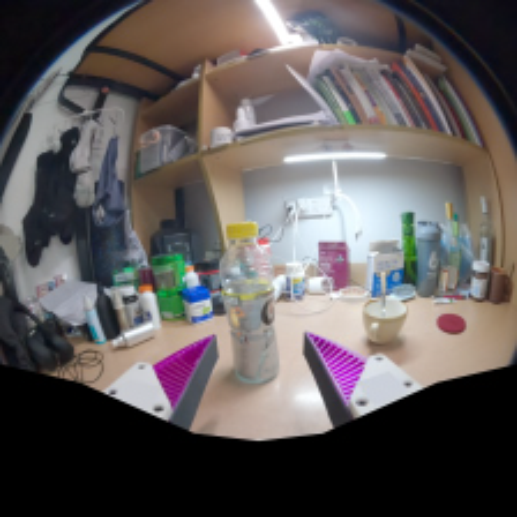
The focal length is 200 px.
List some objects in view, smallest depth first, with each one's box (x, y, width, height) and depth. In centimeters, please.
plastic bottle: [219, 222, 60, 161]; 23.5 cm
beige ceramic cup: [362, 298, 47, 46]; 28.3 cm
plastic bottle: [111, 321, 46, 28]; 35.8 cm
book: [321, 74, 34, 51]; 41.0 cm
gray shaker bottle: [415, 222, 26, 76]; 41.4 cm
plastic bottle: [138, 284, 24, 46]; 43.3 cm
plastic bottle: [402, 212, 16, 74]; 51.4 cm
magenta box: [319, 240, 30, 49]; 63.1 cm

